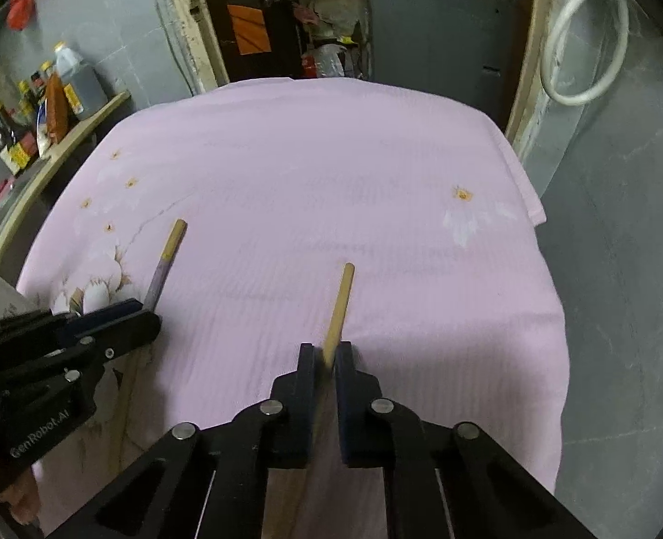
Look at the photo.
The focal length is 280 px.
Give the depth of the point at [509, 177] relative to the camera. 18.1 centimetres
Give the depth of the banded stick at [170, 251] relative to the camera. 16.1 centimetres
Give the depth of the thinner plain stick at [340, 302] relative to the camera. 13.7 centimetres
Give the depth of the point at [454, 58] relative to the camera. 63.3 centimetres
Give the depth of the point at [252, 388] relative to the camera. 11.9 centimetres
Give the depth of the point at [532, 290] relative to the camera. 13.2 centimetres
